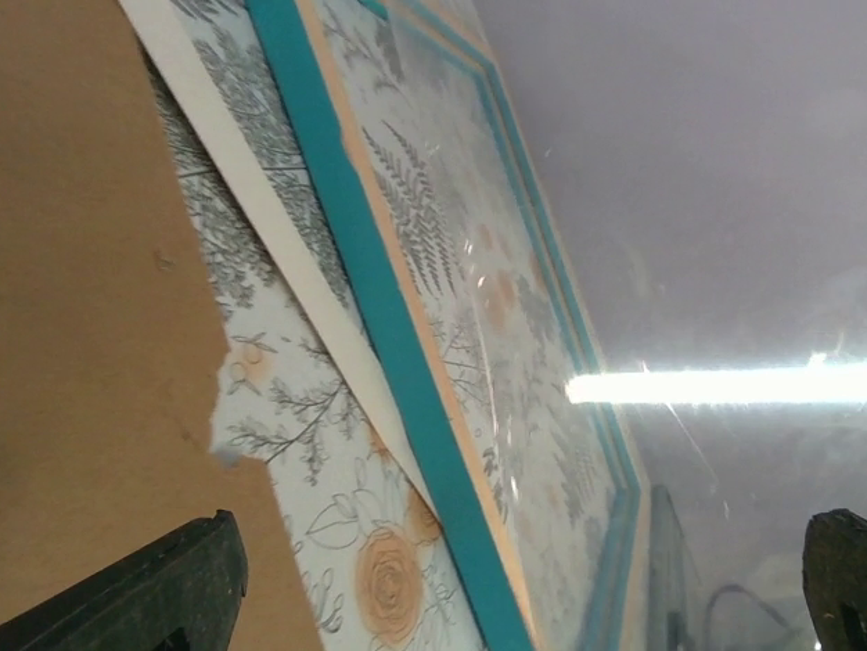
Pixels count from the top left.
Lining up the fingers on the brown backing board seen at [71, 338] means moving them 0.094 m to the left and 0.017 m up.
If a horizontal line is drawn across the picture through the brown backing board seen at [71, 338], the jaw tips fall below it.
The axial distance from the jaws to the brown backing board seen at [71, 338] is 0.039 m.
